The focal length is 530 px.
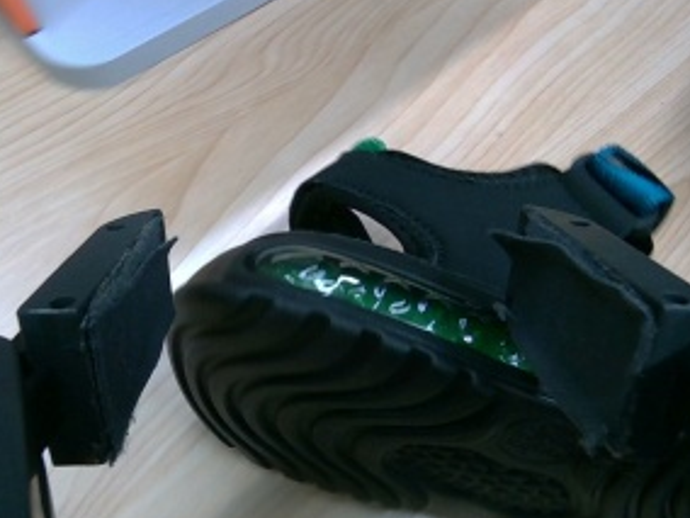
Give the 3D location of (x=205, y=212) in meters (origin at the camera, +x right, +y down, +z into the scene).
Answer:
(-0.050, -0.016, 0.183)

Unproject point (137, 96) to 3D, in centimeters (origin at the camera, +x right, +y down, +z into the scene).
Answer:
(-8.3, -6.5, 20.3)

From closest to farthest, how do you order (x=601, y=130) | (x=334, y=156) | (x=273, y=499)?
(x=273, y=499), (x=334, y=156), (x=601, y=130)

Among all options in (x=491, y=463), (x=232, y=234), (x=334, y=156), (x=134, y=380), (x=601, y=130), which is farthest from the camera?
(x=601, y=130)

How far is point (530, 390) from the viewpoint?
10.2 cm

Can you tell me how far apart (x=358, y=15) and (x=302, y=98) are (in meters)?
0.062

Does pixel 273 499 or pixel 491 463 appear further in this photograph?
pixel 273 499

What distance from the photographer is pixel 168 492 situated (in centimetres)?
13.9

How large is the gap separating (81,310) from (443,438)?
0.073 m

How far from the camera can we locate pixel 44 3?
20.6cm

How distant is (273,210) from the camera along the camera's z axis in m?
0.188

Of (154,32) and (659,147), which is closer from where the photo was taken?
(154,32)

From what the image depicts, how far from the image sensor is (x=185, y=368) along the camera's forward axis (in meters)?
0.119

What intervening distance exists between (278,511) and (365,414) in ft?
0.184

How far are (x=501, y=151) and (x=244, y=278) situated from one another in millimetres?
151

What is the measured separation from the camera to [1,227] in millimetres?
168

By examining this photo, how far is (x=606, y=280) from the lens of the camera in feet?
0.272

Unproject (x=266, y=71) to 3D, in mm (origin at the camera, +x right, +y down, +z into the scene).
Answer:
(-34, -79, 220)

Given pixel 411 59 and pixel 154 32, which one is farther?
pixel 411 59

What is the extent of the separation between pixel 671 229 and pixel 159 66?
0.214 m

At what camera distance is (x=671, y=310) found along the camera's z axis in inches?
2.89

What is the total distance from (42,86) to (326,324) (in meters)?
0.174

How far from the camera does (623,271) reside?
83mm
